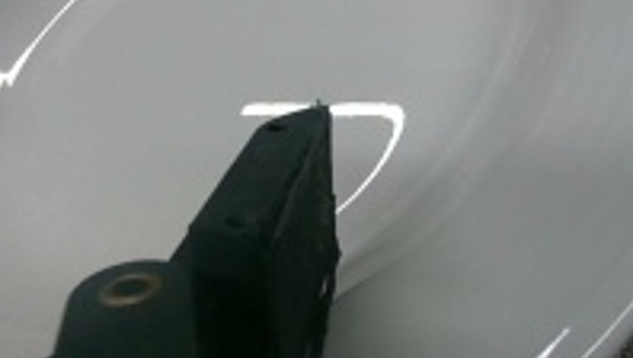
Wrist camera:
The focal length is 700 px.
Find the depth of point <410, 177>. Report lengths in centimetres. Close to 10.4 cm.
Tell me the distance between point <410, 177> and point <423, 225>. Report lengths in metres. 0.017 m
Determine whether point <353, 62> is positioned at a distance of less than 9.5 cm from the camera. no
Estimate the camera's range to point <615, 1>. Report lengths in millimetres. Close to 85 mm.
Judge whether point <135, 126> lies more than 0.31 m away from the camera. no
